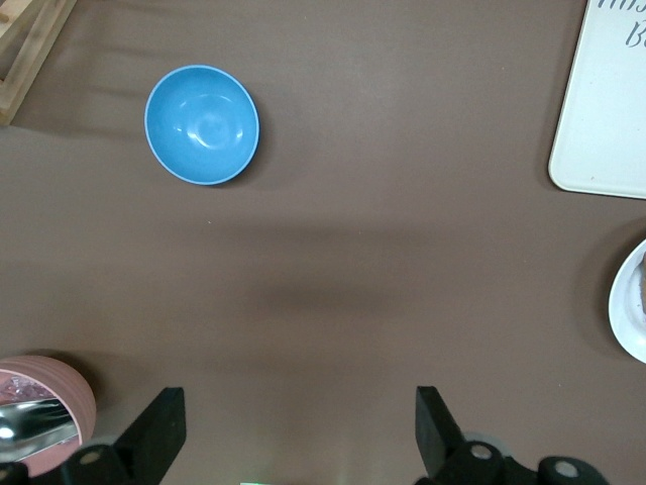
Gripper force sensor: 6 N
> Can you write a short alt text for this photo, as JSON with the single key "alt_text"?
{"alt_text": "Overhead view of a blue bowl, a pink container and partly visible white items, with black gripper fingers at the bottom edge"}
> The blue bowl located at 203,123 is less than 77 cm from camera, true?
yes
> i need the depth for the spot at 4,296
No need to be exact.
56 cm
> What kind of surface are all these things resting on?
A plain, smooth brownish-grey surface
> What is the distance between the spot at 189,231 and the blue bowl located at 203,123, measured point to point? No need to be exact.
15 cm
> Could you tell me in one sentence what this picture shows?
Looking down past two black gripper fingers, you can see a blue bowl, a pink container with a shiny metal object in it, part of a white tray or board, part of a white dish and a bit of a wooden frame.
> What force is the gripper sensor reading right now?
6 N
